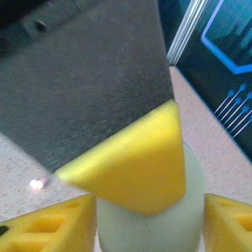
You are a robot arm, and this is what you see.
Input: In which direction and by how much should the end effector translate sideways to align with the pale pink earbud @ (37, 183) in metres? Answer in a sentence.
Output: That's 0.186 meters to the left.
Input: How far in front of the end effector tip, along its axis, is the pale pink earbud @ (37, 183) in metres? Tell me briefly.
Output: Around 0.200 meters forward.
